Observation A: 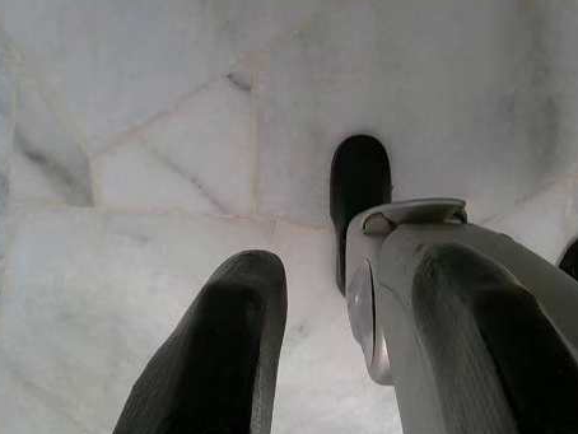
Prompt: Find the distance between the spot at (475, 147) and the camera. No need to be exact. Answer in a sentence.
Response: The spot at (475, 147) appears at a camera distance of 0.63 meters.

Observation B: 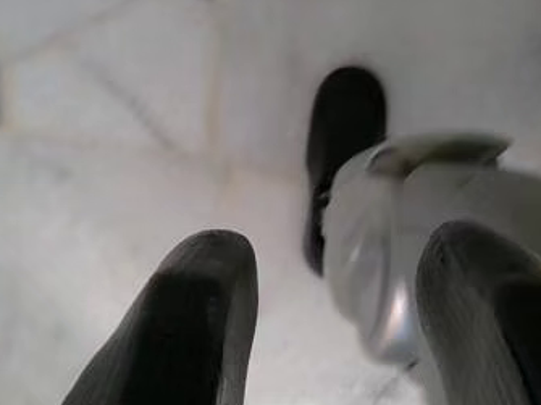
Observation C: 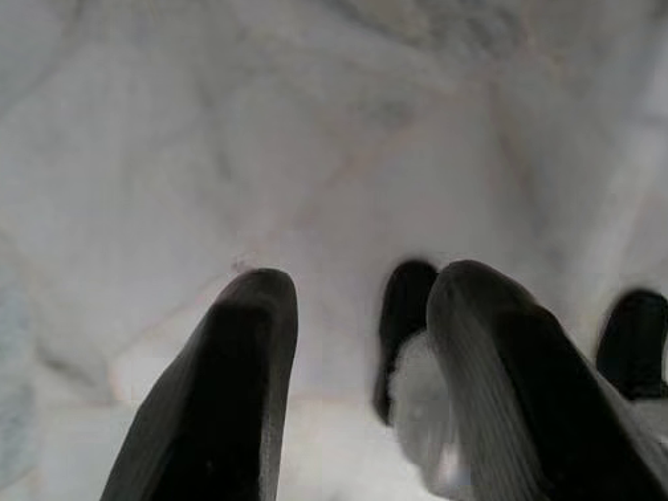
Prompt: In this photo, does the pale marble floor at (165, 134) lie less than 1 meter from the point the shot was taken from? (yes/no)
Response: Yes.

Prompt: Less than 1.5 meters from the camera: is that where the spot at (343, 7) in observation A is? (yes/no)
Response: Yes.

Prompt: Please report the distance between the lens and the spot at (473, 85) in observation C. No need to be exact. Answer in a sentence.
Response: Along the camera's viewing axis, the spot at (473, 85) in observation C is 0.66 meters out.

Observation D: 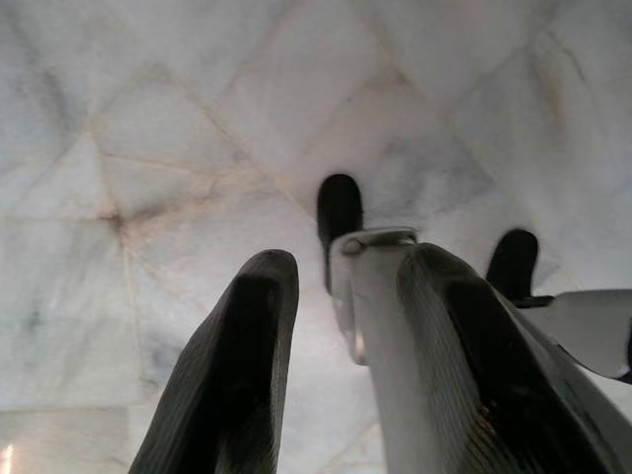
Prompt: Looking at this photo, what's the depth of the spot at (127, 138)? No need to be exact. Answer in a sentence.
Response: The picture puts the spot at (127, 138) at a depth of 0.62 meters.

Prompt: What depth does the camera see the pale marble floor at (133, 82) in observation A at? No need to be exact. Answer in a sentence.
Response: The pale marble floor at (133, 82) in observation A is at a depth of 0.64 meters.

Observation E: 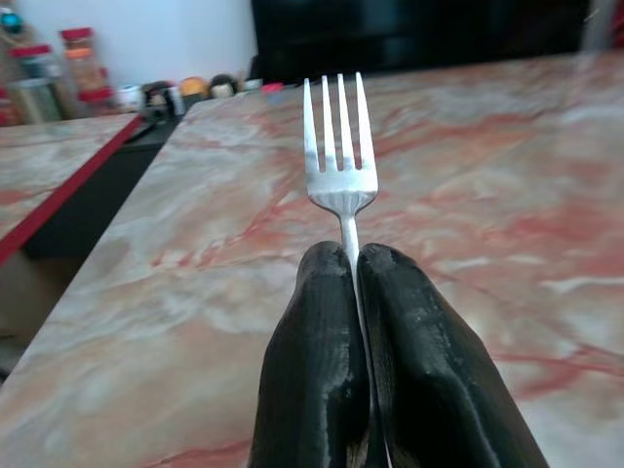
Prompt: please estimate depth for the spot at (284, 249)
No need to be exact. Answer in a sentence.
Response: The range from the camera to the spot at (284, 249) is 0.30 meters.

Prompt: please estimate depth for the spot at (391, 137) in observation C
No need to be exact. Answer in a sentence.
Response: Looking through the camera, the spot at (391, 137) in observation C is about 0.67 meters away.

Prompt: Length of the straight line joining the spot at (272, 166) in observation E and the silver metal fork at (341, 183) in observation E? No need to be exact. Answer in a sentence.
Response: Taking depth into account, the spot at (272, 166) in observation E and the silver metal fork at (341, 183) in observation E are 0.33 meters apart.

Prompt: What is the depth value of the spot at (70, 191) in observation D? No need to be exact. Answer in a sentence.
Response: Seen from the camera, the spot at (70, 191) in observation D lies at a depth of 0.63 meters.

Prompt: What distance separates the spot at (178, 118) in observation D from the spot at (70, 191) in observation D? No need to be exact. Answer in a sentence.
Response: The actual distance between the spot at (178, 118) in observation D and the spot at (70, 191) in observation D is close to 0.21 meters.

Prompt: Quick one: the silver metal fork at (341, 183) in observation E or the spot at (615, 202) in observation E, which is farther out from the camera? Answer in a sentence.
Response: Comparing how far the spot at (615, 202) in observation E and the silver metal fork at (341, 183) in observation E are from the camera, the farther is the spot at (615, 202) in observation E.

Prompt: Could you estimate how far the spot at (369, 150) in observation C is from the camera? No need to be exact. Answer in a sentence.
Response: The distance from the camera to the spot at (369, 150) in observation C is 0.67 meters.

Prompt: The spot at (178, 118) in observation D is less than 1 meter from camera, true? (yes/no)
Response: Yes.

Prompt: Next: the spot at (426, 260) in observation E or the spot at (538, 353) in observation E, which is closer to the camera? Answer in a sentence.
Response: Measured from the camera, the closer of the spot at (426, 260) in observation E and the spot at (538, 353) in observation E is the spot at (538, 353) in observation E.

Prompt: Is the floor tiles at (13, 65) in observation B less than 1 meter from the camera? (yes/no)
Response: Yes.

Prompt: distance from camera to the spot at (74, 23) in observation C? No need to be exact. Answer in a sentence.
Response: The distance between the lens and the spot at (74, 23) in observation C is 0.71 meters.

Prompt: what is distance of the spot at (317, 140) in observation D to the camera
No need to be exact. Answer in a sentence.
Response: The spot at (317, 140) in observation D lies at roughly 0.65 meters from the camera.

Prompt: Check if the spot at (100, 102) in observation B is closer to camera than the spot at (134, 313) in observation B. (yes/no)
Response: No.

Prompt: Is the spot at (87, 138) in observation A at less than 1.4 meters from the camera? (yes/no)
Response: Yes.

